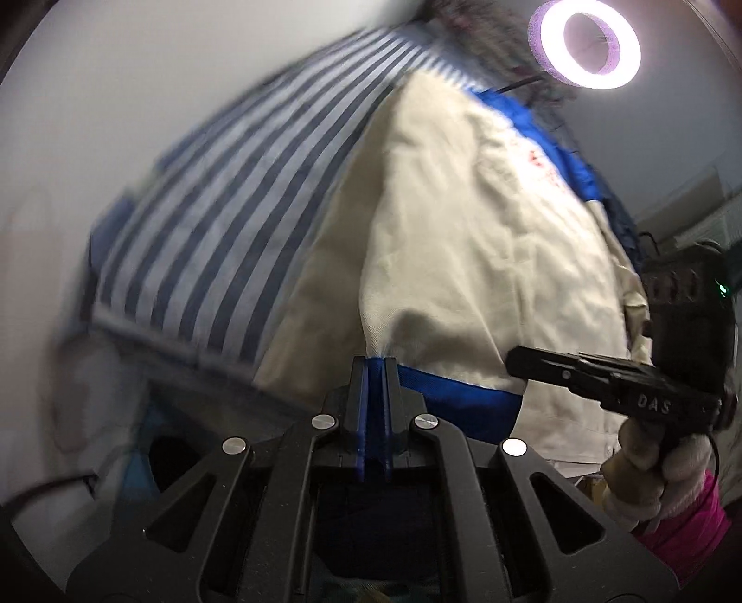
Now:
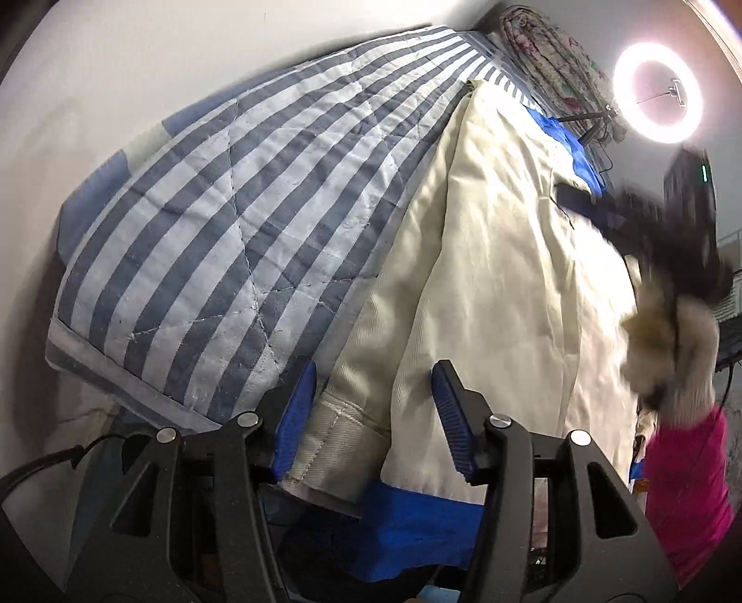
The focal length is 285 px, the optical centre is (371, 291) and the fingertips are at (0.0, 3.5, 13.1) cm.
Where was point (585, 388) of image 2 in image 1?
[548, 318]
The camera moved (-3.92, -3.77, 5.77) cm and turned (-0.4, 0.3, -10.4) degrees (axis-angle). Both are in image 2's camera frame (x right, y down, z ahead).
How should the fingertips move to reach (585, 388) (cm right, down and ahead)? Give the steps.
Match in image 1: (548, 318)
Lens distortion: too large to triangulate
Depth ≈ 22.8 cm
Right of the camera ≈ 22.9 cm
Down from the camera ≈ 10.3 cm
Offset = (right, down, depth) - fingertips = (22.9, 10.3, 22.8) - (0.0, 3.5, 13.1) = (22.9, 6.8, 9.7) cm
Between the fingers? no
